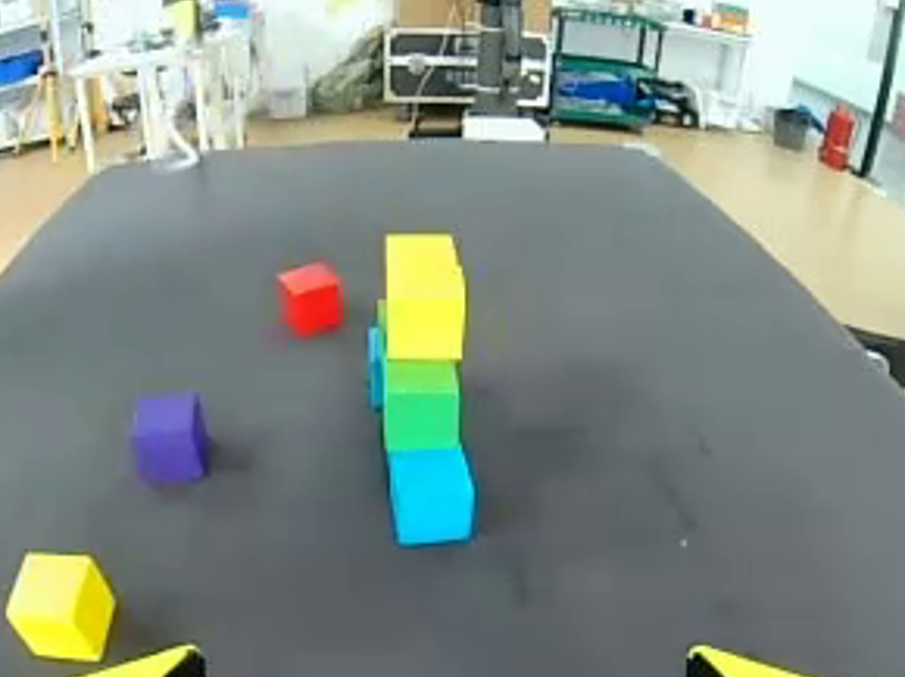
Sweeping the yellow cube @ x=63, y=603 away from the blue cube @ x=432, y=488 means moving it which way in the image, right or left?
left

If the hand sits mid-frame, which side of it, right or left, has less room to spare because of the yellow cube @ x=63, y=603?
left

